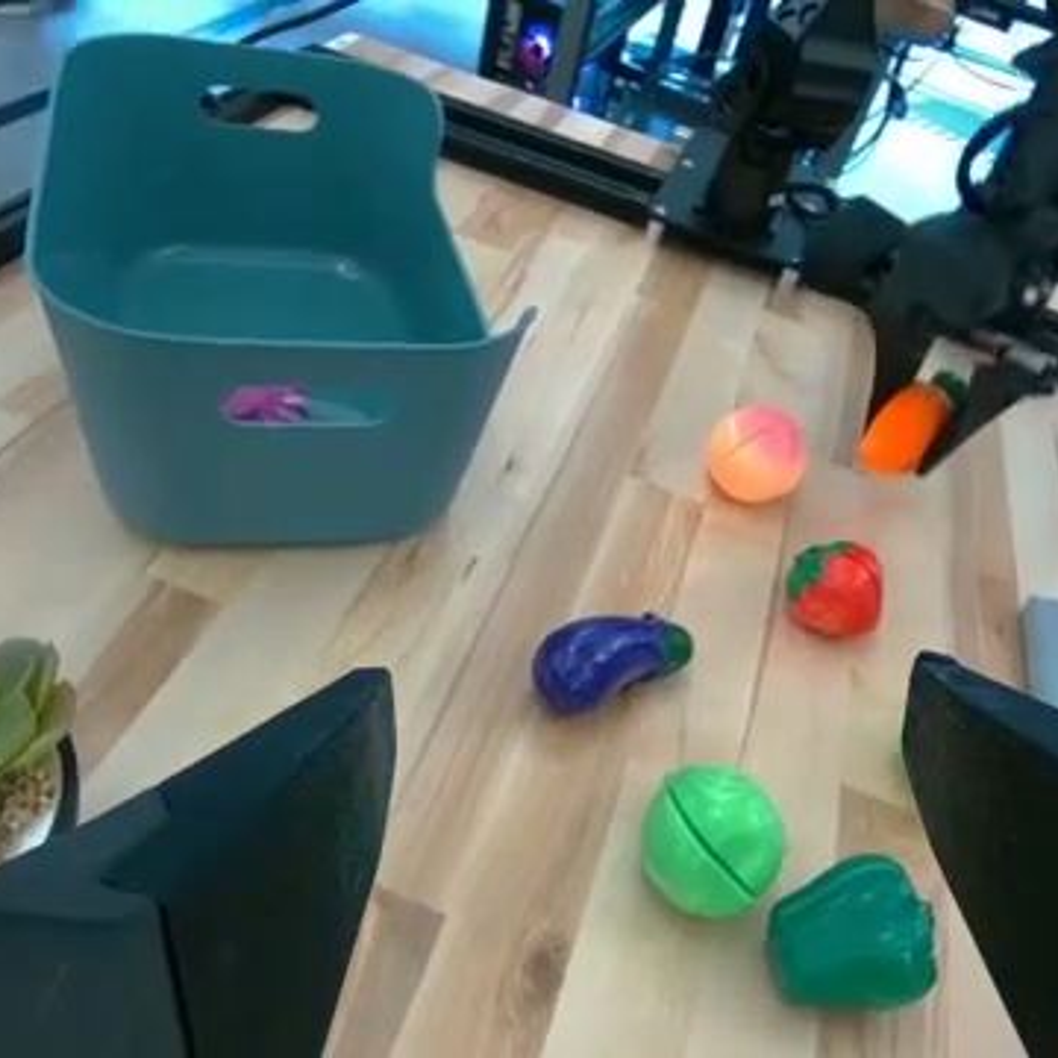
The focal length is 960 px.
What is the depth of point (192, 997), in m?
0.062
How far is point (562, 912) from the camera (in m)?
0.331
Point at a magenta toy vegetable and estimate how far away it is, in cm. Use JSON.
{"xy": [609, 650], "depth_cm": 38.2}
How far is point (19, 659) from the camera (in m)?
0.265
